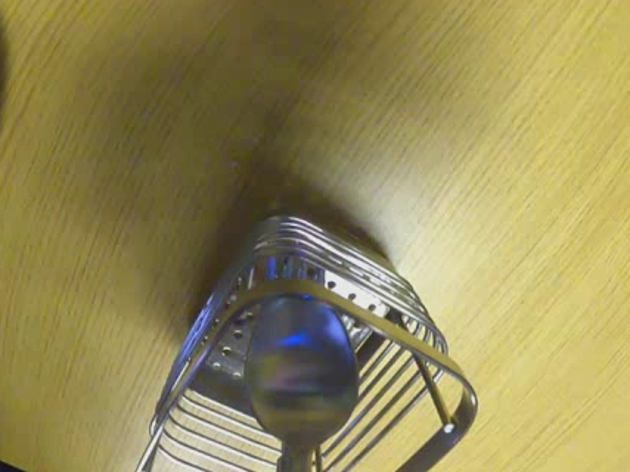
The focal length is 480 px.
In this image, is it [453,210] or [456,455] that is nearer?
[453,210]

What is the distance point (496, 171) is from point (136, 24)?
6.71 inches

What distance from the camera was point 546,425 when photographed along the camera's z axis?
0.24 metres

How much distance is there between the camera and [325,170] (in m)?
0.20

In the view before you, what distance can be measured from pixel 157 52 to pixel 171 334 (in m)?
0.15

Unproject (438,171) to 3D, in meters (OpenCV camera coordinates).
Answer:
(0.052, -0.033, 0.202)

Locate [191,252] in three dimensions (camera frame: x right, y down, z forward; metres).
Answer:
(-0.053, 0.007, 0.207)

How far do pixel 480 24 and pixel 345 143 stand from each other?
0.09 meters

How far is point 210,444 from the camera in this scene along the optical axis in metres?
0.23

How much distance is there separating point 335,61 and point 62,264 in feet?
0.51

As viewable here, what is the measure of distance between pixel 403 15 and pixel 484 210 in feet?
0.34

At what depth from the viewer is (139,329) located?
0.697 ft

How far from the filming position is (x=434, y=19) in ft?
0.61

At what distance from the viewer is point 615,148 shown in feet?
0.65

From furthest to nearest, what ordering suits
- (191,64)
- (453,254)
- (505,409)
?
(505,409)
(453,254)
(191,64)

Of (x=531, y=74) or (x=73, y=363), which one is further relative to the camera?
(x=73, y=363)

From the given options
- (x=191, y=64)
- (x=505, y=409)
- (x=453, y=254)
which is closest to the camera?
(x=191, y=64)

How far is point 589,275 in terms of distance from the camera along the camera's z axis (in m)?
0.21

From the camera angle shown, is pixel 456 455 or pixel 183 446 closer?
pixel 183 446

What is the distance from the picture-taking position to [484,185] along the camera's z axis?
8.01 inches

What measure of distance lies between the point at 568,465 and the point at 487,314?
147 millimetres

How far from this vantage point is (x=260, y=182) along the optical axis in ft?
0.66

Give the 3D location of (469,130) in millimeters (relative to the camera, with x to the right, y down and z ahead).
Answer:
(65, -55, 198)
